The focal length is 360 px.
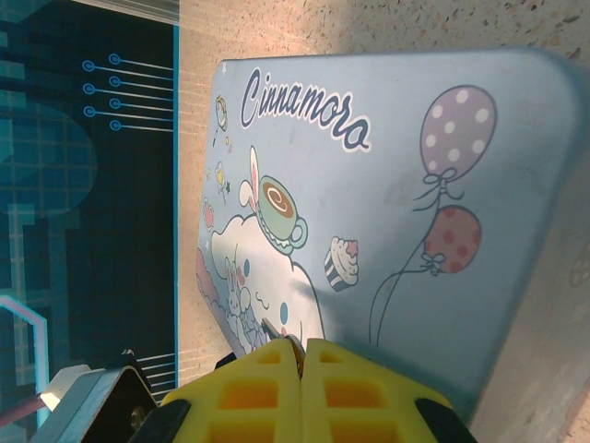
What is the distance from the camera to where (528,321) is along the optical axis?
64 millimetres

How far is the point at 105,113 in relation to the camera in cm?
60.9

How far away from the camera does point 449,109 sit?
2.65 inches

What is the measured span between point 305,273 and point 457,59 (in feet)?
0.225

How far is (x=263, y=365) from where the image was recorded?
7.7 centimetres

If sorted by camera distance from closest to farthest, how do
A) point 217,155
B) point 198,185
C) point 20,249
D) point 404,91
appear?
point 404,91
point 217,155
point 198,185
point 20,249

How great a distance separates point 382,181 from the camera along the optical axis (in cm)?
8.2

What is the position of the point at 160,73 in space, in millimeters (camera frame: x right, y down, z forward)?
(-245, -274, 648)

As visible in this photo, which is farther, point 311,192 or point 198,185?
point 198,185

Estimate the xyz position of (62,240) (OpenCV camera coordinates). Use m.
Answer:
(-0.390, 0.025, 0.595)

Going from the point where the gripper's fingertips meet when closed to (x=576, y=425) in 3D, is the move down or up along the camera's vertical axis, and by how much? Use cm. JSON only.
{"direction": "down", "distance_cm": 3.0}

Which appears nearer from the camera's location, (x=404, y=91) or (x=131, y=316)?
(x=404, y=91)

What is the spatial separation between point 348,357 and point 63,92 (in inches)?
26.61

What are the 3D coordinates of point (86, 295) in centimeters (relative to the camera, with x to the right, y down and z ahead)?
(-36.4, 12.2, 62.1)

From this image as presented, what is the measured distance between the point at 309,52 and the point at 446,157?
209mm

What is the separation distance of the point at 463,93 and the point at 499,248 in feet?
0.094

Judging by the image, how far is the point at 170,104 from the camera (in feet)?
2.168

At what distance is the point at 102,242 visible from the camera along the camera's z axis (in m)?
0.626

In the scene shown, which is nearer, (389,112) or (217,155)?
(389,112)

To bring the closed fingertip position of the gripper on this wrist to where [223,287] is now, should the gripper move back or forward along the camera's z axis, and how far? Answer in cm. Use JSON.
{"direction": "forward", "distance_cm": 7.9}

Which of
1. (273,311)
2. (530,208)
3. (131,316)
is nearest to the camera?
(530,208)

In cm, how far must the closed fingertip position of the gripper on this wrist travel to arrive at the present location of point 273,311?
3.7

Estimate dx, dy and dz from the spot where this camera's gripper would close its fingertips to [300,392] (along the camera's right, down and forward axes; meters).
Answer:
(-0.001, -0.004, -0.028)

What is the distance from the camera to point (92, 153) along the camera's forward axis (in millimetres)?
606

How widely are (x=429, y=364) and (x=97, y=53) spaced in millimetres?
706

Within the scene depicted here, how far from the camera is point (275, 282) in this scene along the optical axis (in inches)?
4.99

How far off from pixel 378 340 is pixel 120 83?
2.225ft
